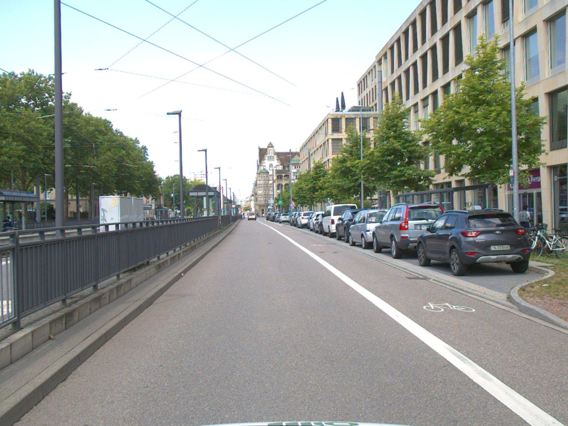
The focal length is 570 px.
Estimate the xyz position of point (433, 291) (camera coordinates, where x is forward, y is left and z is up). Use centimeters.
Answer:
(1111, -290, -144)

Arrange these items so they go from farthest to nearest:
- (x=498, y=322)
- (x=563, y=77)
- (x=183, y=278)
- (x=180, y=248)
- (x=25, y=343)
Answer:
(x=563, y=77)
(x=180, y=248)
(x=183, y=278)
(x=498, y=322)
(x=25, y=343)

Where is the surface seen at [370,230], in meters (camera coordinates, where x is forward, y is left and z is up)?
(24.09, -3.61, -0.70)

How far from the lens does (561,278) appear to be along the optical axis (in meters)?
11.6

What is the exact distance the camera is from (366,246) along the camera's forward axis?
2436cm

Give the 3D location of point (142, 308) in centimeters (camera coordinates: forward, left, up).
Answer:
(870, 214, -138)

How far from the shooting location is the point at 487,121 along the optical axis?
21415 millimetres

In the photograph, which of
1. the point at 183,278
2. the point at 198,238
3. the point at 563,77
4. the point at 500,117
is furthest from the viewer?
the point at 563,77

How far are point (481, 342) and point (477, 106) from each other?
18645mm

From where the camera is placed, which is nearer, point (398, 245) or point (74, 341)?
point (74, 341)

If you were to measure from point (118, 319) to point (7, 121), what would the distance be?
177 feet

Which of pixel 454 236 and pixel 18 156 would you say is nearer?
pixel 454 236

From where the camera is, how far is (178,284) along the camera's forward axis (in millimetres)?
11683

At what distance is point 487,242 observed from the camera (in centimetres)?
1335

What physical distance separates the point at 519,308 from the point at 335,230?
25907mm

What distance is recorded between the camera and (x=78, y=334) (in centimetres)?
608

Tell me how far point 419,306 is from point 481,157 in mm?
14386

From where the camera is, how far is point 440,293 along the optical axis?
10767 millimetres

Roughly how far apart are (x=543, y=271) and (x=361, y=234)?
1169 centimetres

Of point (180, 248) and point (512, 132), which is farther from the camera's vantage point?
point (512, 132)

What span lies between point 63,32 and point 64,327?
381cm

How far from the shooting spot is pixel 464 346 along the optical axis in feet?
20.4

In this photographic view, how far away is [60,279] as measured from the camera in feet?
23.0
